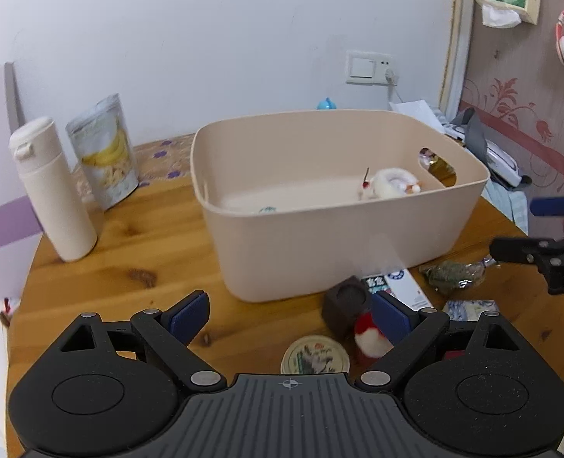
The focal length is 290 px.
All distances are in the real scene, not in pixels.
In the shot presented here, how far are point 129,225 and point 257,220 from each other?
0.260 meters

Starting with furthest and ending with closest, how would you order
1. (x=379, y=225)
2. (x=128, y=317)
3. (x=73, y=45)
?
(x=73, y=45), (x=128, y=317), (x=379, y=225)

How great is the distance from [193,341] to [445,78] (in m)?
0.986

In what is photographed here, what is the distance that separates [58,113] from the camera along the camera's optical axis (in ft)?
1.446

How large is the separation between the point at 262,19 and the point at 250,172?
15.23 inches

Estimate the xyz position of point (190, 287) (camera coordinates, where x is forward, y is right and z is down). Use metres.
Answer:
(0.281, -0.094, 0.060)

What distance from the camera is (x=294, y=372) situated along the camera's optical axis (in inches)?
7.72

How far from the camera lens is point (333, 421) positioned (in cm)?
4.7

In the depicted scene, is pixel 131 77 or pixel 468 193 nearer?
pixel 468 193

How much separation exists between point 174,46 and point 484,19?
0.745 metres

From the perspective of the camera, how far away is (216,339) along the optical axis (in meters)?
0.239

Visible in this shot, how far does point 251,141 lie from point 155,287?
0.682ft

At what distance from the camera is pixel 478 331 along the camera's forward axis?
2.85 inches

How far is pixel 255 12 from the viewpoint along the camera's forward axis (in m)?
0.478

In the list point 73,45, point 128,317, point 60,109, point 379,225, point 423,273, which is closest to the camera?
point 379,225

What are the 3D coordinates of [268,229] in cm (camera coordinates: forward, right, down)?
(19.2, -0.9, 0.0)

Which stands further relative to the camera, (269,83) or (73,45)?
(269,83)

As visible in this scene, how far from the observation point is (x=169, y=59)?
0.482m

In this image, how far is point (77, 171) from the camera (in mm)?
486

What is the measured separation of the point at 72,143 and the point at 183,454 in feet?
1.339

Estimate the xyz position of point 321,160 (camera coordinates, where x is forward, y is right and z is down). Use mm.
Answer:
(391, 55, -96)

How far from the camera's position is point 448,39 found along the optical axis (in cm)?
65.1

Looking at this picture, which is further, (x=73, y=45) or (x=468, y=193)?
(x=73, y=45)
